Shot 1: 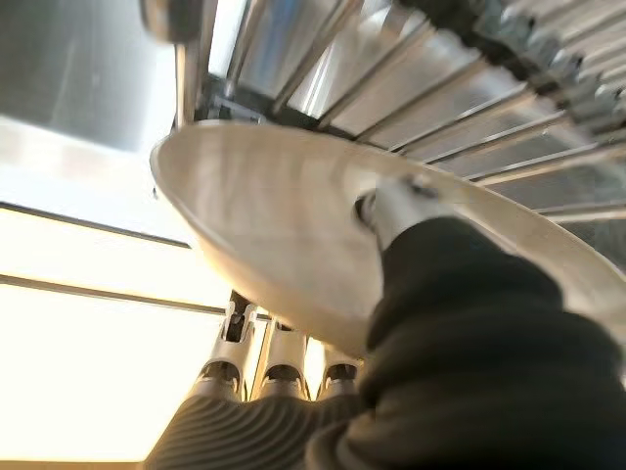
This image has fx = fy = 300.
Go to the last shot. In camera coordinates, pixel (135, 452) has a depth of 27 cm.
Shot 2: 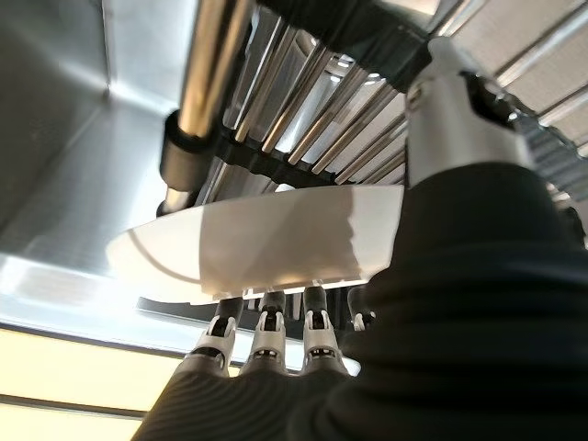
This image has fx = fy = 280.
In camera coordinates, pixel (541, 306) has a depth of 4 cm.
